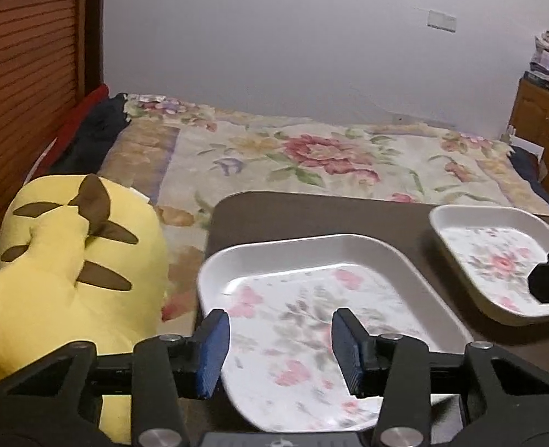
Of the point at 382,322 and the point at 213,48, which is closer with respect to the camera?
the point at 382,322

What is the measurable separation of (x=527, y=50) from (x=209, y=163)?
2.093m

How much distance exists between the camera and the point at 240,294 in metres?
0.267

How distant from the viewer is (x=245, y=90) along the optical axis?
2091 mm

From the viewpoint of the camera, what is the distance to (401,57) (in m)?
2.008

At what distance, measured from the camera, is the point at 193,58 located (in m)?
1.986

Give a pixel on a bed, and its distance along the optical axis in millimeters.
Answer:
(314, 155), 1169 millimeters

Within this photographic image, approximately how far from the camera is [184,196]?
86.5cm

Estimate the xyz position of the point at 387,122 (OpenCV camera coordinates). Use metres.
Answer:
(0.637, -0.570, 2.208)

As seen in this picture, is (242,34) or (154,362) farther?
(242,34)

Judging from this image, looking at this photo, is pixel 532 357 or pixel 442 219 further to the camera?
pixel 442 219

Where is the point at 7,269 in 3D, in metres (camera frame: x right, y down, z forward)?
(-0.244, 0.042, 0.314)

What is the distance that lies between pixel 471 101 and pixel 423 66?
38.0 centimetres

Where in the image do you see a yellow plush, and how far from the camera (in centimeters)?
[71,272], 35.8 centimeters

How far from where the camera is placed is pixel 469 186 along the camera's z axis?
1114 mm

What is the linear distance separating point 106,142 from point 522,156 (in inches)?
56.80

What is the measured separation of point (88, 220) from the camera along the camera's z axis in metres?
0.405

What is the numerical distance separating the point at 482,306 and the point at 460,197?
0.864 m

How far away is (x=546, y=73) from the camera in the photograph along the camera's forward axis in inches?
71.79
